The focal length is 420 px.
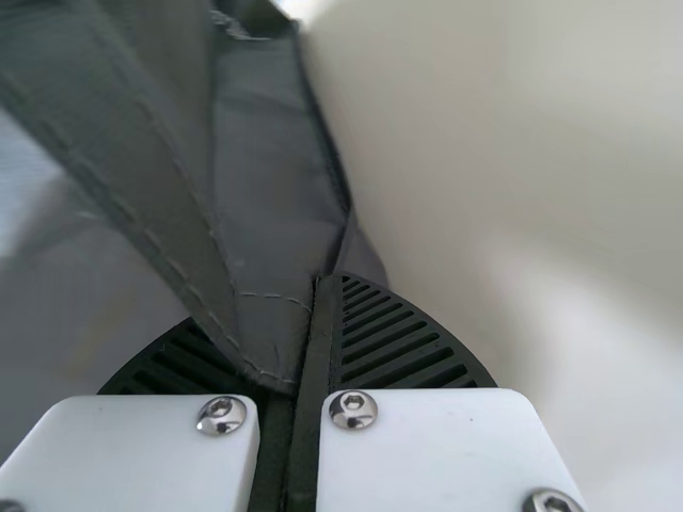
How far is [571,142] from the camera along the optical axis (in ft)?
0.600

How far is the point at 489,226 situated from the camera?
20.0 centimetres

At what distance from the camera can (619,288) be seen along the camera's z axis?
15.4cm

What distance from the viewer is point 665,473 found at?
0.130 m

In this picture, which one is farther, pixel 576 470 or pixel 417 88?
pixel 417 88

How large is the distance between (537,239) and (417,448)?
146 mm

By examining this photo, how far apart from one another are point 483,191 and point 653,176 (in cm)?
7.0

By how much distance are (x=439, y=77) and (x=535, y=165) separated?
96 millimetres

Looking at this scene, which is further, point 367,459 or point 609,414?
point 609,414

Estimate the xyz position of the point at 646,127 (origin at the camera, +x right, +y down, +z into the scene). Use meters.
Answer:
(0.120, -0.050, 0.163)

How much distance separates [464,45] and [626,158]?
12.5cm

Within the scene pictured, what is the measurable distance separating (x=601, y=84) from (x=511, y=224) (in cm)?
7.1

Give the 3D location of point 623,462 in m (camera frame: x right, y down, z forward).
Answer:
(0.094, 0.069, 0.138)

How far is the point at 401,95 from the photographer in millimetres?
272

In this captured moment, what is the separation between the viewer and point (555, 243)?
175 mm

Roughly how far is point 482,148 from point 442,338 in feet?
0.506

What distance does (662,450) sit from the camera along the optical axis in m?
0.132

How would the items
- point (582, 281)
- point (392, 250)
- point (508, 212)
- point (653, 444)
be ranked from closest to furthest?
point (653, 444) → point (582, 281) → point (508, 212) → point (392, 250)

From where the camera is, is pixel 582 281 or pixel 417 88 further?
pixel 417 88

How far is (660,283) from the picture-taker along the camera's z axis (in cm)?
14.5

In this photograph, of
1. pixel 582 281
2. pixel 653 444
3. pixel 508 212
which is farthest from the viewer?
pixel 508 212

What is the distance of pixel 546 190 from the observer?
18.5 centimetres

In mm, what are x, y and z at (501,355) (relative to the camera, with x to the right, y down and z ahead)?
(67, 43, 177)
